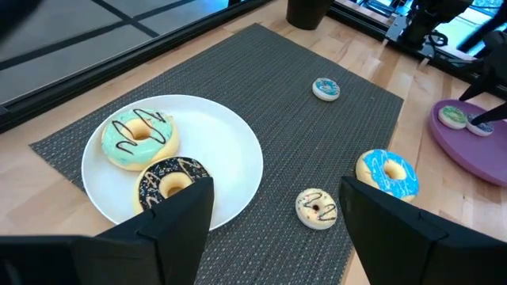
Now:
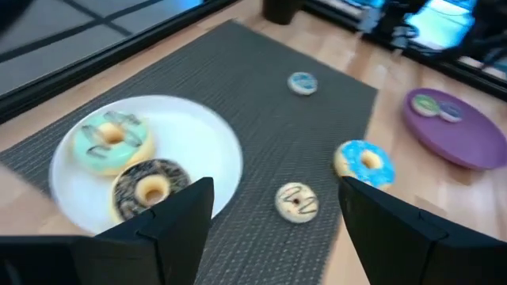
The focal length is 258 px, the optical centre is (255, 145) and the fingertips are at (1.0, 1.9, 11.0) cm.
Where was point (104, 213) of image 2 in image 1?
[129, 206]
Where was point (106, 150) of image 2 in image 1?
[133, 146]
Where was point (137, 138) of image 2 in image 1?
[162, 135]
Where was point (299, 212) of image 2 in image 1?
[319, 219]
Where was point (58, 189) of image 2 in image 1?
[86, 181]
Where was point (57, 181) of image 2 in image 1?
[85, 173]
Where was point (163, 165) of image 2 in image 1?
[186, 163]
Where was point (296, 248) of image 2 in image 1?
[314, 255]
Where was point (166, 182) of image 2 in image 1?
[188, 180]
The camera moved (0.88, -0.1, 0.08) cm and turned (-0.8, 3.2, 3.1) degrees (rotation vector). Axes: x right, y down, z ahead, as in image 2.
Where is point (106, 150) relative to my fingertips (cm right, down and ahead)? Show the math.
Same point in image 1: (133, 146)
Lens distortion: small
With the camera's turn undone = (133, 146) rotated by (0.8, -3.2, -3.1) degrees = (115, 150)
Parallax in x = 115 − 106 = 9 px, too small to triangulate
Estimated depth ≈ 25.7 cm
Right of the camera ≈ -15.0 cm
Down from the camera ≈ 0.5 cm
Offset = (right, down, depth) − fingertips = (-15.0, 0.5, 25.7) − (1.0, 1.9, 11.0) = (-16.0, -1.4, 14.7) cm
Between the fingers? no
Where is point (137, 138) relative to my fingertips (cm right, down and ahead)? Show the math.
Same point in image 1: (162, 135)
Lens distortion: small
With the camera's turn undone = (162, 135) rotated by (0.8, -3.2, -3.1) degrees = (145, 137)
Parallax in x = 145 − 137 = 8 px, too small to triangulate
Estimated depth ≈ 27.4 cm
Right of the camera = (x − centre x) × depth ÷ focal length = (137 − 255) × 27.4 ÷ 258 = -12.5 cm
Down from the camera = (y − centre y) × depth ÷ focal length = (138 − 145) × 27.4 ÷ 258 = -0.7 cm
Offset = (right, down, depth) − fingertips = (-12.5, -0.7, 27.4) − (1.0, 1.9, 11.0) = (-13.5, -2.6, 16.4) cm
Between the fingers? no
